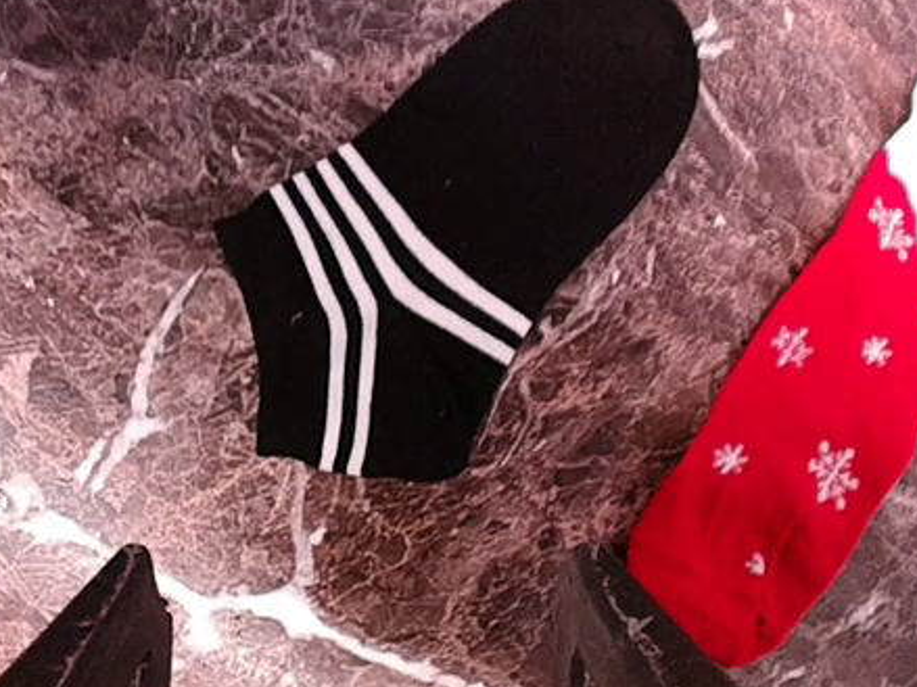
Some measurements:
If the image is split into two equal columns numbered 0 and 1 from the left, which holds the red sock near column 836, row 408, column 0 or column 1?
A. column 1
B. column 0
Answer:
A
Of right or left, which half of the picture contains the red sock near column 836, row 408?
A. left
B. right
Answer:
B
Ranking the objects by how close they appear to the image's bottom edge, closest first, does the black sock near column 460, row 228 rank above the red sock near column 836, row 408?
A. yes
B. no
Answer:
B
